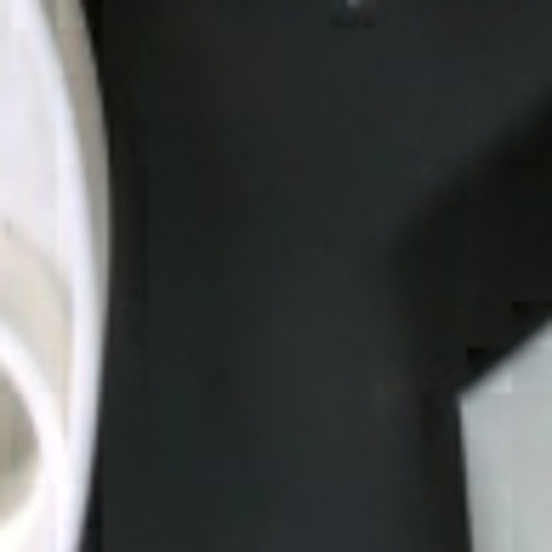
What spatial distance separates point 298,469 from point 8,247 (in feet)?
0.193

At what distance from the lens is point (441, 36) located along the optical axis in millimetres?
155

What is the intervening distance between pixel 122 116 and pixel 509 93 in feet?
0.219

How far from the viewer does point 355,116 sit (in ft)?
0.512

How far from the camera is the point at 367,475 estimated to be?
0.169 meters

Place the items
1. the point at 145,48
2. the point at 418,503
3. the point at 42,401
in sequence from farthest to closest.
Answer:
1. the point at 418,503
2. the point at 145,48
3. the point at 42,401

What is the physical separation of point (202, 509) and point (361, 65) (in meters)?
0.054

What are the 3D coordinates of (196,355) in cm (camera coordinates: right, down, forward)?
(-1.4, 0.8, 16.1)

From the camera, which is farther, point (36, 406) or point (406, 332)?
point (406, 332)

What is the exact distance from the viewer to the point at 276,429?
0.165 metres

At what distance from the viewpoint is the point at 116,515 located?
0.164 m

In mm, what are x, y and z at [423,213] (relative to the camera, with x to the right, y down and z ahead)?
(26, -6, 161)

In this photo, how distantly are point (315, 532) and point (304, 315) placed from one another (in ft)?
0.080

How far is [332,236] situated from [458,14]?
30mm

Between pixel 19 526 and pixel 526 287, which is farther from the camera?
pixel 526 287

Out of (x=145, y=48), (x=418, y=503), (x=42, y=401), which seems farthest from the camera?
(x=418, y=503)

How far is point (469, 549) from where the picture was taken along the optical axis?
0.572 ft

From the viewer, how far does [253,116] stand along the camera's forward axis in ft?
0.505

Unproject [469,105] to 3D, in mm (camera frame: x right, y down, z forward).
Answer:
(33, -17, 158)

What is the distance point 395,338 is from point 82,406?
63mm

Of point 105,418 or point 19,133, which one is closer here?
point 19,133

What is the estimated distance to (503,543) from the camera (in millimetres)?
156

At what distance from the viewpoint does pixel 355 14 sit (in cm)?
15.3
